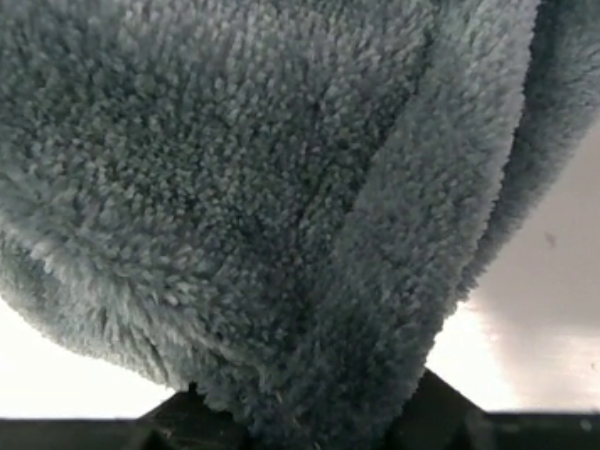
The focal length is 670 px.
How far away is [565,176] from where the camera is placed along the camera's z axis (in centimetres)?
18.8

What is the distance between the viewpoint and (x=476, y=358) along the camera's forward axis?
21.6 centimetres

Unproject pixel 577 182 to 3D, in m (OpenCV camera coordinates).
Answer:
(0.080, -0.012, 0.187)

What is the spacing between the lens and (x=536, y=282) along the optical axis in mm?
200

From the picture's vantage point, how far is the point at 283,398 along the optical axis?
0.087 metres

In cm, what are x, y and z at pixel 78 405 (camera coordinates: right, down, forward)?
(-10.4, 8.5, 31.5)

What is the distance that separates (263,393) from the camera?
3.46 inches

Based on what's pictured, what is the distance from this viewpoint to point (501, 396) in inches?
8.48

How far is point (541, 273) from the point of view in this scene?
19.9cm

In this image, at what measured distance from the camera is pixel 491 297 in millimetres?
208

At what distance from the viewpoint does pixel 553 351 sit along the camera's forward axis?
0.668ft
